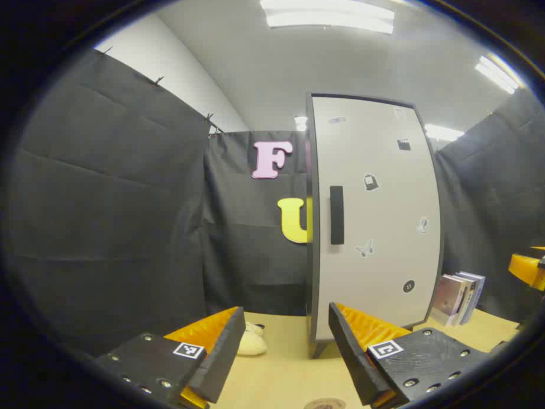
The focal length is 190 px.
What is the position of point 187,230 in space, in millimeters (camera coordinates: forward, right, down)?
(1070, -521, 177)

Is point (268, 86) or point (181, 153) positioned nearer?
point (181, 153)

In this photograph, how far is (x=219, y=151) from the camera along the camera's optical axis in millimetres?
1399

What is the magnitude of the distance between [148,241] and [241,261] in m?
0.596

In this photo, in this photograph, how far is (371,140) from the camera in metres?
0.454

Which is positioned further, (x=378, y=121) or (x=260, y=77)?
(x=260, y=77)

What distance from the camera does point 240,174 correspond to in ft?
4.454

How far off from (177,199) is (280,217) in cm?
68.9

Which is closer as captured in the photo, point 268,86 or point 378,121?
point 378,121

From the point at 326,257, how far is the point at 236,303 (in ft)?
3.205

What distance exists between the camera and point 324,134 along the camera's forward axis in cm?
47.7

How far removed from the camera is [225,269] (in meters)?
1.136

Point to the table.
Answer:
[283, 377]

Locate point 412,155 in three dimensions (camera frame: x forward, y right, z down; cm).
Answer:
(41.8, 39.6, -16.4)

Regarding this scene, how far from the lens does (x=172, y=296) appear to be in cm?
81.5

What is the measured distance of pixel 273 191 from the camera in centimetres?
134.6

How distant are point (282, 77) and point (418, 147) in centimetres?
248.8

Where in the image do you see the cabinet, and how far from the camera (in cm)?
(378, 218), 41.6 cm

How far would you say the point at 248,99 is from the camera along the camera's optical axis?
103.87 inches
